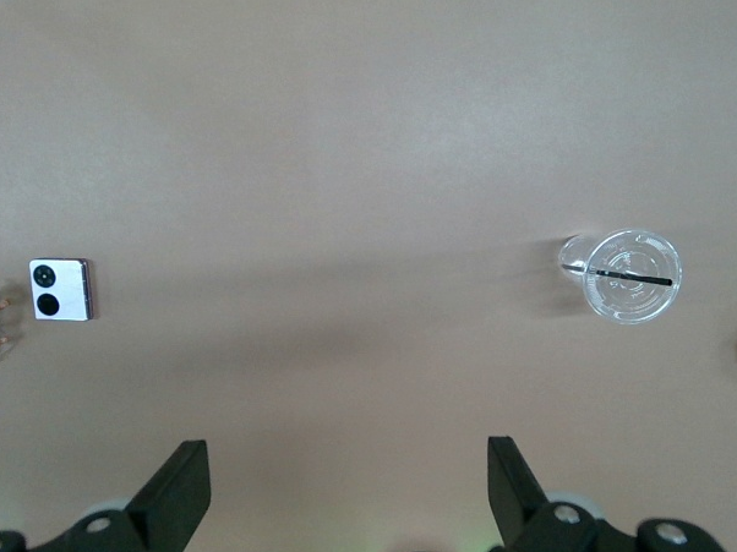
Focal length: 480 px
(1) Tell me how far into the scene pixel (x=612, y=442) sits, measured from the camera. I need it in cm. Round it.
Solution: 65 centimetres
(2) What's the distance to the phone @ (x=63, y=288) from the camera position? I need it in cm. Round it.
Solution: 66 centimetres
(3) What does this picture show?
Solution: It shows a gripper's view of a plain surface with a small phone on the left and a transparent cup on the right.
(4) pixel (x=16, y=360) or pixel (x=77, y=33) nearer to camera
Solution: pixel (x=77, y=33)
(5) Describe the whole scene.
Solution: A folded phone with two camera lenses sits on the left of a plain beige-grey surface, and a clear cup with a black straw or stick in it is on the right. Two black gripper fingers reach in from the bottom edge. Part of another object is just visible at the left edge.
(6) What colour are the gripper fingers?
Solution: The gripper fingers are black.
